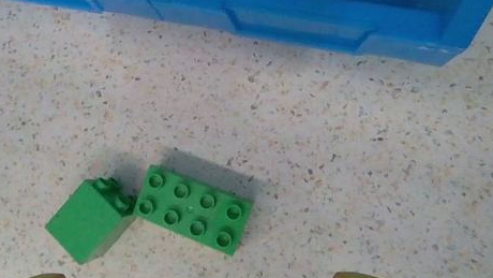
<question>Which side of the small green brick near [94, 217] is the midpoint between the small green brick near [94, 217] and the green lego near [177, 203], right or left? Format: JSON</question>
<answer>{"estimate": "right"}</answer>
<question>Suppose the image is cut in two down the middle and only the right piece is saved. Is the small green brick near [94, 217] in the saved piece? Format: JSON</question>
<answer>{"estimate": "no"}</answer>
